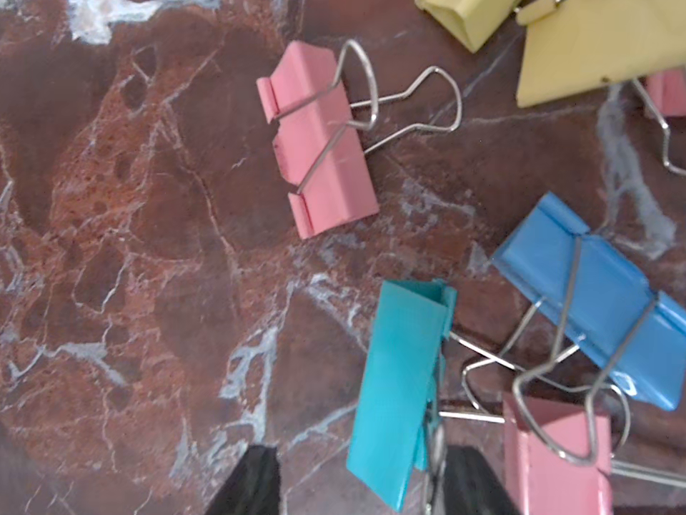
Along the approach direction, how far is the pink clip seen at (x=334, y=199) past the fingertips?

Roughly 6.2 cm.

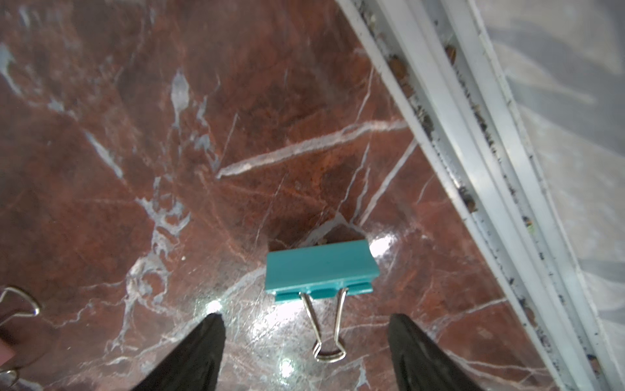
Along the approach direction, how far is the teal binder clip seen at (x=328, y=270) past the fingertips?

Roughly 1.1 cm.

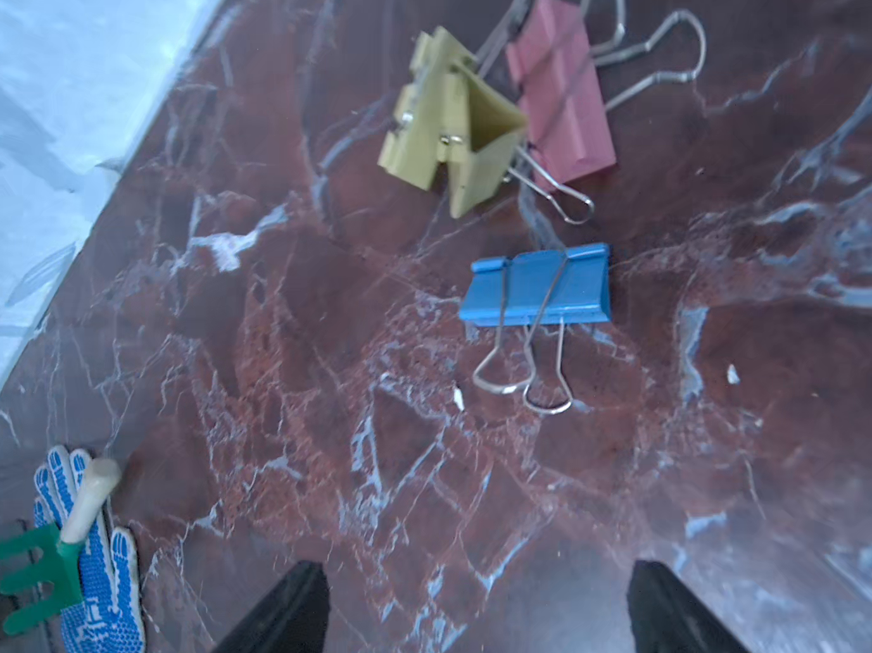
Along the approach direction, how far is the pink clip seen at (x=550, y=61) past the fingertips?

Roughly 9.5 cm.

